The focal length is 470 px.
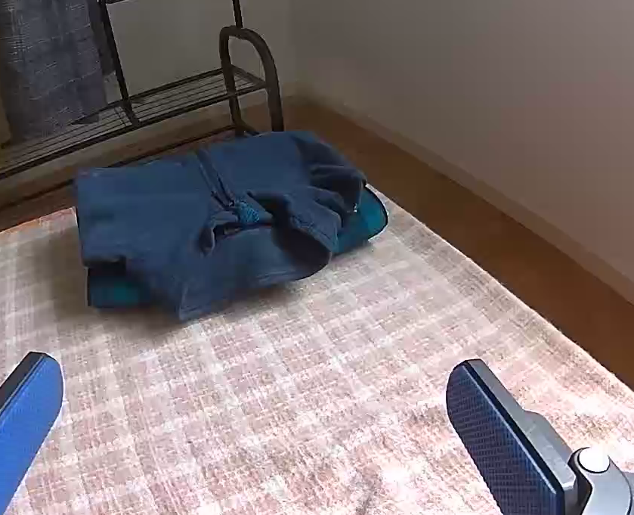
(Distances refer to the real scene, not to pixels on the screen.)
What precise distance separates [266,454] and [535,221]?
33.94 inches

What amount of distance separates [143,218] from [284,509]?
290 millimetres

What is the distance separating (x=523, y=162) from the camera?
92.8 centimetres

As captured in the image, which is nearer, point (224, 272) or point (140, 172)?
point (224, 272)

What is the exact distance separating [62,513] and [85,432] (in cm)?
6.9

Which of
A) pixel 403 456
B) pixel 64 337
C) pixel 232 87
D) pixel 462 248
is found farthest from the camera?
pixel 232 87

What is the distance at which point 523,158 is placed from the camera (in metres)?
0.924

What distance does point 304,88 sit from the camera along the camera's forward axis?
165.0 cm

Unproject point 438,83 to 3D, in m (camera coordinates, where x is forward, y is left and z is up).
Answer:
(1.062, -0.308, 0.417)

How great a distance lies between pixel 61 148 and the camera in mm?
972

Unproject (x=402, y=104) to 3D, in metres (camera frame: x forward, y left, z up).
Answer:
(1.220, -0.243, 0.412)

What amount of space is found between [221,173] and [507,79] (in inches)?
27.47

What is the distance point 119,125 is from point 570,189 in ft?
3.416

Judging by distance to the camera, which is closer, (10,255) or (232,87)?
(10,255)

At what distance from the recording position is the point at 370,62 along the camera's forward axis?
1.263 metres

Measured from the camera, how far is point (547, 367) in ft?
1.151

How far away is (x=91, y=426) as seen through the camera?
0.306 m

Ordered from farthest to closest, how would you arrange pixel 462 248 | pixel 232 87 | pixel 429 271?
pixel 232 87 > pixel 462 248 > pixel 429 271

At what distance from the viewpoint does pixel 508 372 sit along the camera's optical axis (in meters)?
0.352

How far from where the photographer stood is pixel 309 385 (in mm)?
348

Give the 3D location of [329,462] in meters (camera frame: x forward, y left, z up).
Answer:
(0.293, -0.012, -0.138)

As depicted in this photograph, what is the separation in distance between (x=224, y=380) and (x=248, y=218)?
0.150 meters
